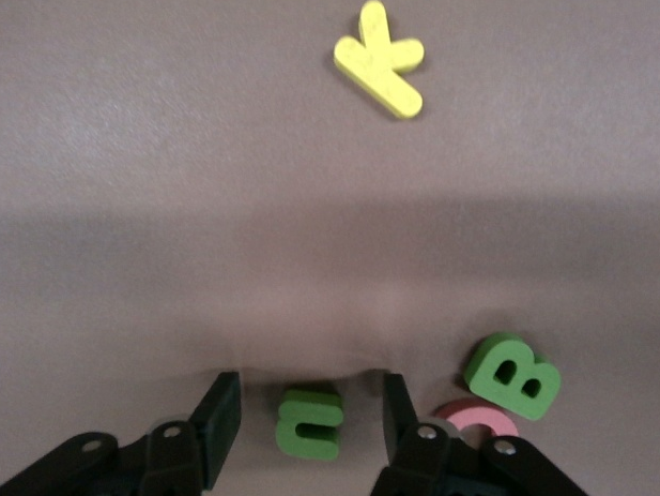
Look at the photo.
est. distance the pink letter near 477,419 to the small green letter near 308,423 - 2.5 inches
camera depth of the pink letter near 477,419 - 5.9 inches
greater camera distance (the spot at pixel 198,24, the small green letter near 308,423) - The small green letter near 308,423
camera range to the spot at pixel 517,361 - 5.8 inches
